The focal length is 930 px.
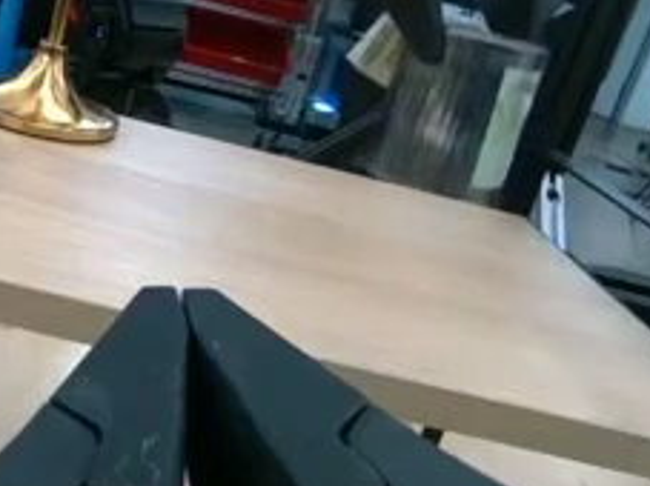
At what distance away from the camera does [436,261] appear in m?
0.358

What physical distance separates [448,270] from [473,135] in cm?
23.0

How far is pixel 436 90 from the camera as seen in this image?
1.830 feet

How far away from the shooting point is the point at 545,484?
1.809ft

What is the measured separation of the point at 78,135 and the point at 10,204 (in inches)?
3.40

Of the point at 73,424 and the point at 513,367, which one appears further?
the point at 513,367

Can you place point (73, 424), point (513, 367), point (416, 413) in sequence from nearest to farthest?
1. point (73, 424)
2. point (416, 413)
3. point (513, 367)

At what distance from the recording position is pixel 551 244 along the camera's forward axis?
0.435 metres

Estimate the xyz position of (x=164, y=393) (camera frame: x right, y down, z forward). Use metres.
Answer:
(-0.014, 0.013, 0.078)

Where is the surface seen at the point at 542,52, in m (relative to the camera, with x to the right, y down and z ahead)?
(0.120, -0.111, 0.570)

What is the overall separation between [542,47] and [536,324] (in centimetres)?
29.0

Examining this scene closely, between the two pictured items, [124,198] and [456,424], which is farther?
[124,198]

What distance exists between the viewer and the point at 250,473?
0.248ft

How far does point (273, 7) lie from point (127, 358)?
4850mm

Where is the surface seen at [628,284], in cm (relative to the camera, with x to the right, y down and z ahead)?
(27.0, 3.6, 95.2)

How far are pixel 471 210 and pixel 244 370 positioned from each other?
0.377 meters

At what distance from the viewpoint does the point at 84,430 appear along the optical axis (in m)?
0.069

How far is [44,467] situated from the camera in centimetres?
6.3

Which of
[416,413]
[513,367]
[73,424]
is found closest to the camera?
[73,424]

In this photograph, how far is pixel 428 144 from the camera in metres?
0.569

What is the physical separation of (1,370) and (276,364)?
406mm

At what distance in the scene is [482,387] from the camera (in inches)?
10.40
